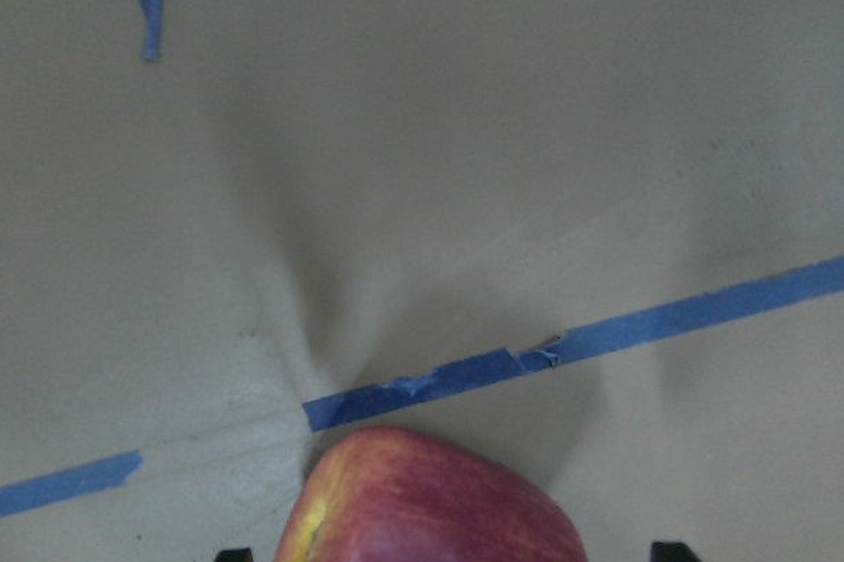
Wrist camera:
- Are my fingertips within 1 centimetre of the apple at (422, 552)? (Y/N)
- N
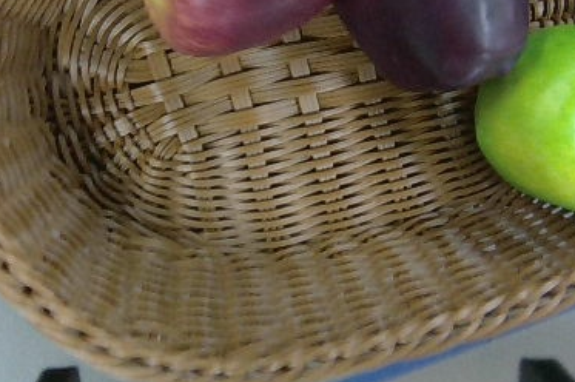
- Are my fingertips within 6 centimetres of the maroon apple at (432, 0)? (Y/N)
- N
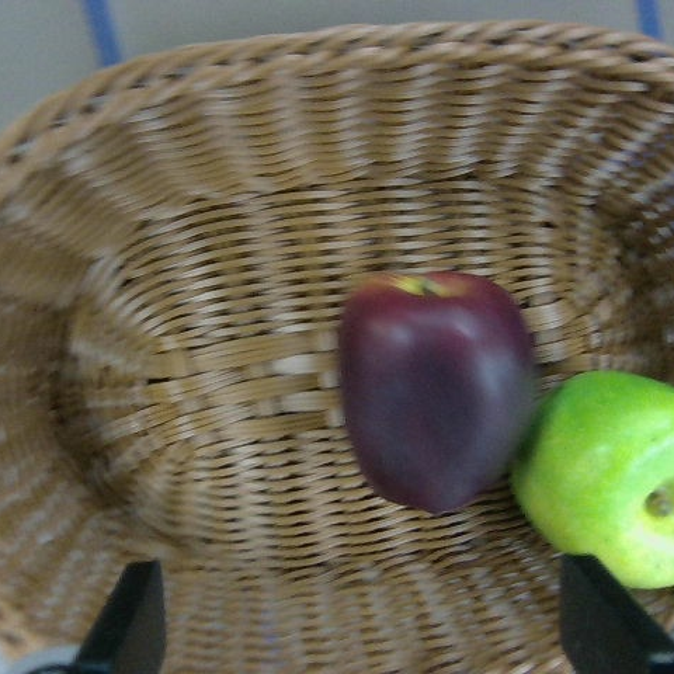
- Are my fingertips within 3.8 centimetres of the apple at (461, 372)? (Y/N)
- N
